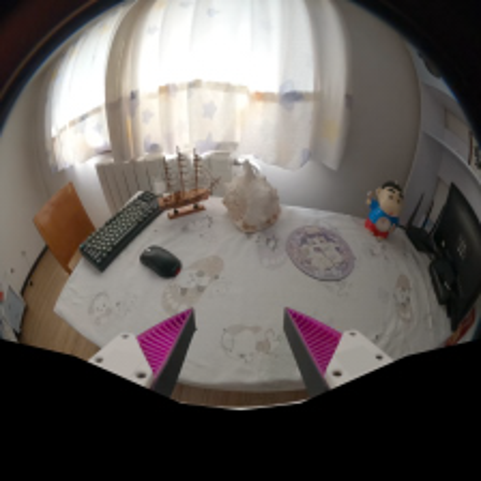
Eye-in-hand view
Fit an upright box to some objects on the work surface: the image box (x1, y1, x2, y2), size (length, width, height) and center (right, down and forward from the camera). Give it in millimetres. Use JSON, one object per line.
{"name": "black computer mouse", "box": [140, 245, 183, 277], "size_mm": [114, 61, 33], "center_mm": [-207, 55, 452]}

